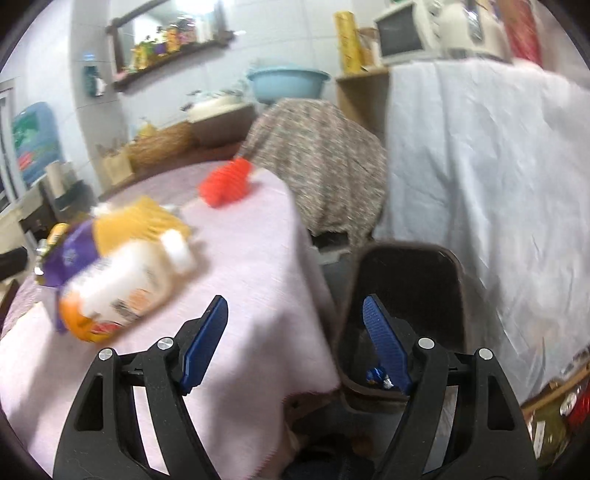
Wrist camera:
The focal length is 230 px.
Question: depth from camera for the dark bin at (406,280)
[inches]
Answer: approximately 17.1 inches

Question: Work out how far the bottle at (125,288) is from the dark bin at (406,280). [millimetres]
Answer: approximately 475 millimetres

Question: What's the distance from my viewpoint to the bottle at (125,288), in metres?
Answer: approximately 0.137 metres

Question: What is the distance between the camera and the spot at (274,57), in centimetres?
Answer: approximately 91.2 centimetres

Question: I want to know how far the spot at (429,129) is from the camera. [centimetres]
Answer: approximately 39.9 centimetres

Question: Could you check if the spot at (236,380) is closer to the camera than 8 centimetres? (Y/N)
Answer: N

